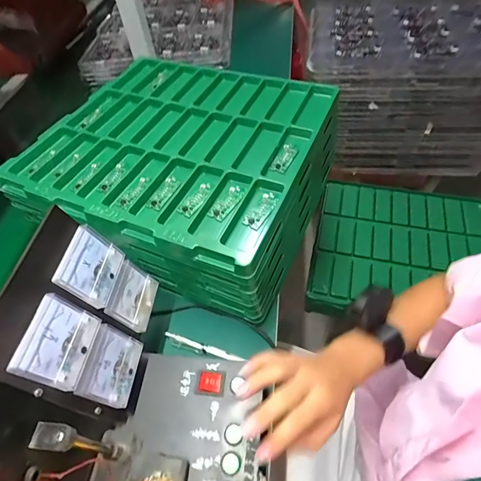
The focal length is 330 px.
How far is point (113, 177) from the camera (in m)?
0.46
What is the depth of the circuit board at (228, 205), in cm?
41.3
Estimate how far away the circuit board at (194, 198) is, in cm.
42.0
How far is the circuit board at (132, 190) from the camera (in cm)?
43.9
